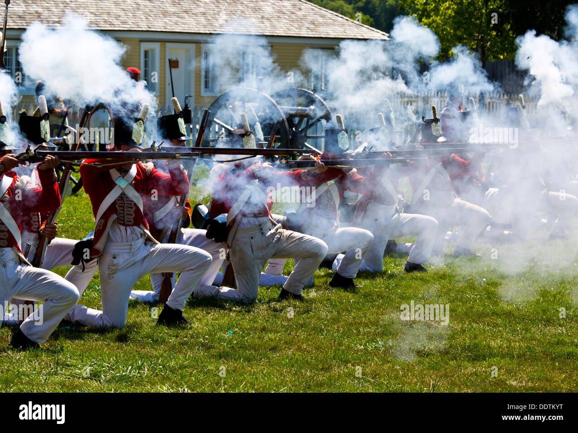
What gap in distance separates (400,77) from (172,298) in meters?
10.7

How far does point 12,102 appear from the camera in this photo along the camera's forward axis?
1101 centimetres

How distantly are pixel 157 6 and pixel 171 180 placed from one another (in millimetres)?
15734

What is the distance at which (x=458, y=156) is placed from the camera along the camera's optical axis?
8.64m

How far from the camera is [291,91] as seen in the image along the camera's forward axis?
38.4 feet

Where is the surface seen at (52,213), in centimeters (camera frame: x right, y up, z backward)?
(-195, 2, -532)

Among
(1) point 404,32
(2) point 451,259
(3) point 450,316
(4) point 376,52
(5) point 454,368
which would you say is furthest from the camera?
(4) point 376,52

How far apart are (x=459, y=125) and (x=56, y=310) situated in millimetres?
6134

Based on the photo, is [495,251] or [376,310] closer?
[376,310]

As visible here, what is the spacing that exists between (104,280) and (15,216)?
2.97 feet

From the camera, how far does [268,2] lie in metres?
20.2

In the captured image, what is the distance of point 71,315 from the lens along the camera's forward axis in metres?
5.57

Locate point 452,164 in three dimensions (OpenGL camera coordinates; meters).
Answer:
(2.18, 0.69, -8.59)

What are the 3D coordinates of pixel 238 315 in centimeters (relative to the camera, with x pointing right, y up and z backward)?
(-46, -90, -588)

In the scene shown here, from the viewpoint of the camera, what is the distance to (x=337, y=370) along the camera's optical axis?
459cm

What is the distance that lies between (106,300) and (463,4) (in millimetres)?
13232

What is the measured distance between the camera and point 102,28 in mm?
18095

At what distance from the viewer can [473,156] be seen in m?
8.68

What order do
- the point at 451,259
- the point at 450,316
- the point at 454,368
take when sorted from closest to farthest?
the point at 454,368 → the point at 450,316 → the point at 451,259

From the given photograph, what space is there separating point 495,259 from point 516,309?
2.32 meters

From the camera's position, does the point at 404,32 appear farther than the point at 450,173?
Yes

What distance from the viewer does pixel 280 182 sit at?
22.0ft
